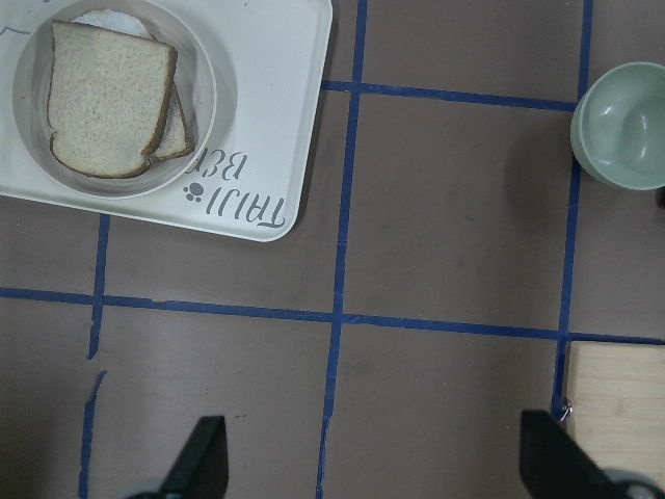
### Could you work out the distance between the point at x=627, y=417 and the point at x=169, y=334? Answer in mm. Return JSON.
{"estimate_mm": 475}

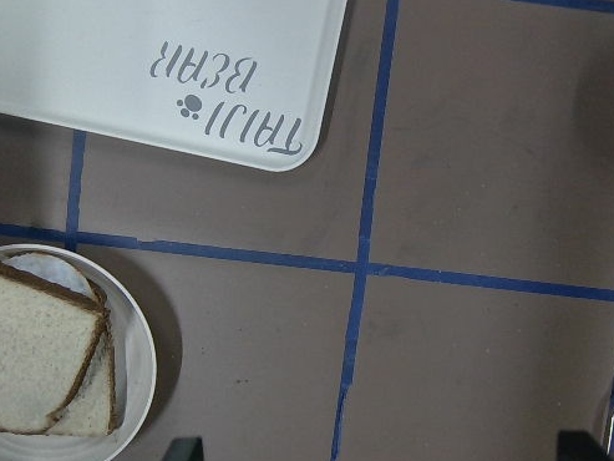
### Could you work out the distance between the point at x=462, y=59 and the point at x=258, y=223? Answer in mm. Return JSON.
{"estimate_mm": 217}

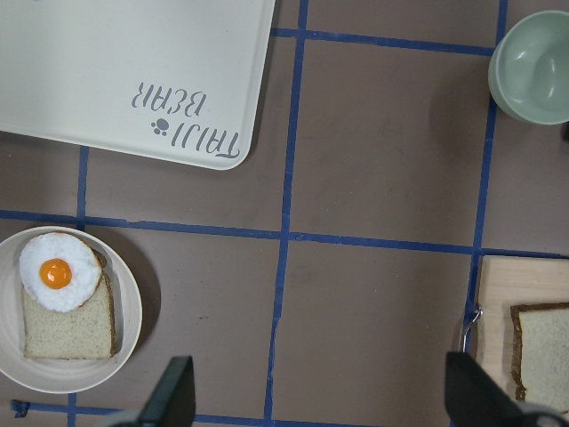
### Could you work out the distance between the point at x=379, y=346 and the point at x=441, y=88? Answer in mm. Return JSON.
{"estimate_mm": 322}

